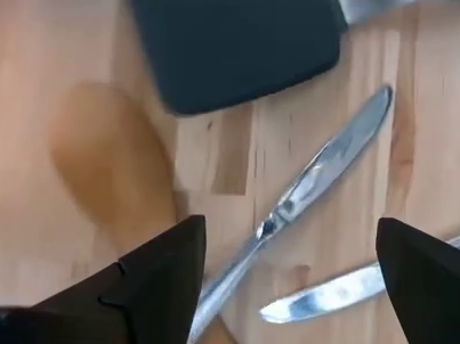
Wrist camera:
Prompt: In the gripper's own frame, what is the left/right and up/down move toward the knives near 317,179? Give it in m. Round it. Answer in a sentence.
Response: The in-plane displacement from the gripper axis to the knives near 317,179 amounts to 0.03 metres to the right and 0.03 metres down.

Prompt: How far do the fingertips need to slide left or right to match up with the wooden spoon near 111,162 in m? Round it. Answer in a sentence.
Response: Compared with the fingertips, the wooden spoon near 111,162 sits off to the side by 0.11 metres to the left.

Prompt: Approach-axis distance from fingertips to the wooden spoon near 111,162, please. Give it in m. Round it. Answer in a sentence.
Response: The forward offset of the wooden spoon near 111,162 from the gripper's fingertips along the gripper's pointing direction is 0.13 metres.

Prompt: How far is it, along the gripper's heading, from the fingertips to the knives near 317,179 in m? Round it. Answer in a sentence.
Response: The approach depth from the fingertips to the knives near 317,179 is about 0.13 metres.

